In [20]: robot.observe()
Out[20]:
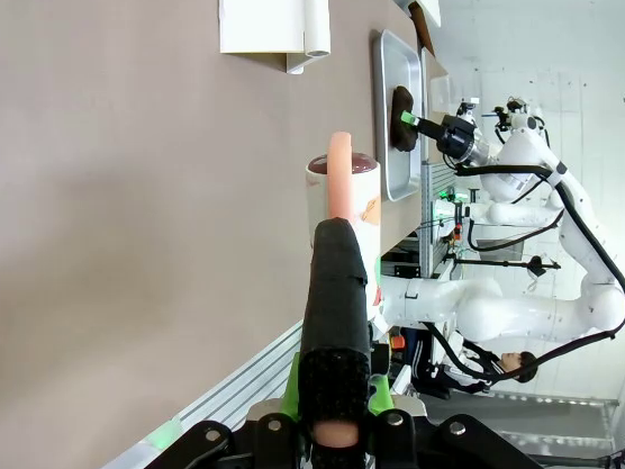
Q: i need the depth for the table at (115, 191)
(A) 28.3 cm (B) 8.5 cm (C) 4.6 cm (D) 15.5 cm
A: A
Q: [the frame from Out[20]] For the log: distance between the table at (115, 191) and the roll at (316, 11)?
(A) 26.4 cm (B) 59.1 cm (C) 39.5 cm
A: A
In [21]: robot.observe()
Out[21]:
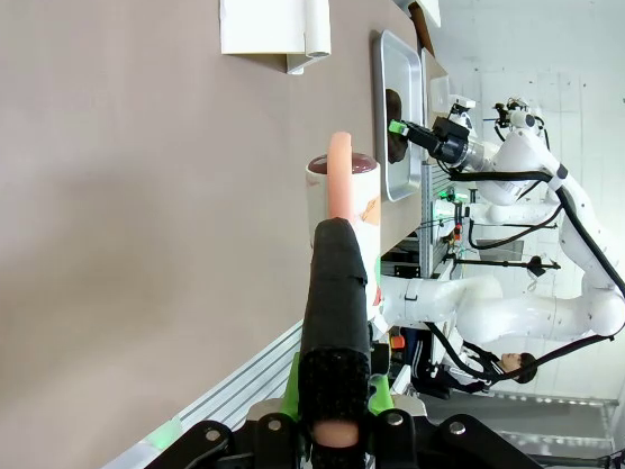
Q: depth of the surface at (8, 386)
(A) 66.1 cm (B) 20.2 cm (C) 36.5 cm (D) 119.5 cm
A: B
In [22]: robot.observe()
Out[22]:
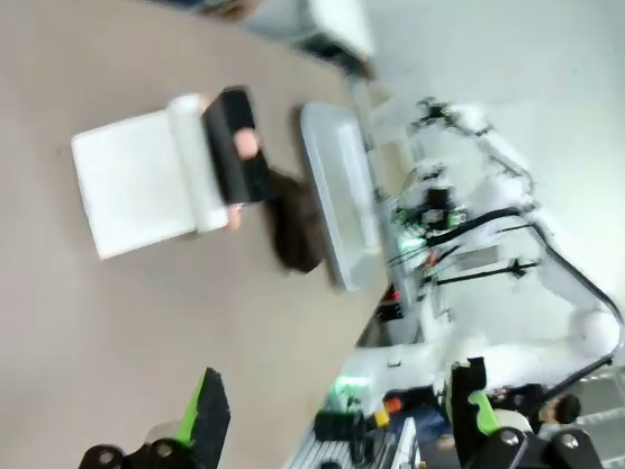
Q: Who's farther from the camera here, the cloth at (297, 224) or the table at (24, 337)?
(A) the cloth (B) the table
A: A
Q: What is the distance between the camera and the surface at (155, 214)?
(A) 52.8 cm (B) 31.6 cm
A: B
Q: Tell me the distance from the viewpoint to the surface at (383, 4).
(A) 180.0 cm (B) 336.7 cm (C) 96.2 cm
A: B
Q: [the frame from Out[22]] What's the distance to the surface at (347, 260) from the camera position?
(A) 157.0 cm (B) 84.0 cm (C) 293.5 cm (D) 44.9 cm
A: B
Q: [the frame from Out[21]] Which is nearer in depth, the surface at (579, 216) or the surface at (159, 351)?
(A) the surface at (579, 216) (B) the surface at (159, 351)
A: B
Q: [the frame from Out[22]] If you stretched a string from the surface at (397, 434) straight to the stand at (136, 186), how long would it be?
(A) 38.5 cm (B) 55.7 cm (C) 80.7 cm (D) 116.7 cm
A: D
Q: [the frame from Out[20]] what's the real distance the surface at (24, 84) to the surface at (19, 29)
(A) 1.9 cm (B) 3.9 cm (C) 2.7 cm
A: B
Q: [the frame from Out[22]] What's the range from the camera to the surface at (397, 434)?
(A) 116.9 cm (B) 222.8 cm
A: A
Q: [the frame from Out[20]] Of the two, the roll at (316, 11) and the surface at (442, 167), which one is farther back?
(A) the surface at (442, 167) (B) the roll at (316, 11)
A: A
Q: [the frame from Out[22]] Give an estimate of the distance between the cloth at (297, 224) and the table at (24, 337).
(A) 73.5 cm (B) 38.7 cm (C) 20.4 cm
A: B
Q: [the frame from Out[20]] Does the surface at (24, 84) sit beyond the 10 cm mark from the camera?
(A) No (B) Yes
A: B
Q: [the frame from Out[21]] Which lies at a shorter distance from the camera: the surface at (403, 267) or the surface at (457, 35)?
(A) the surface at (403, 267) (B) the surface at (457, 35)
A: A
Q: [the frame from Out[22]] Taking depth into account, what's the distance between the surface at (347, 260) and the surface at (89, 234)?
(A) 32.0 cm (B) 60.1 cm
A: B
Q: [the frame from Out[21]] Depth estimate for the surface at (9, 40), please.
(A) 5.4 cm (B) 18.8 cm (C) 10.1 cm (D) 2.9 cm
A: B
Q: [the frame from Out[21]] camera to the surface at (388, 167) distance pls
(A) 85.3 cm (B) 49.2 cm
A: A
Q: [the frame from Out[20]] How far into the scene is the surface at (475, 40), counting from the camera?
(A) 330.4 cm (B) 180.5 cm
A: A
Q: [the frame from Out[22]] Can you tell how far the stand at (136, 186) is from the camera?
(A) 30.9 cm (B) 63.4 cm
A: A
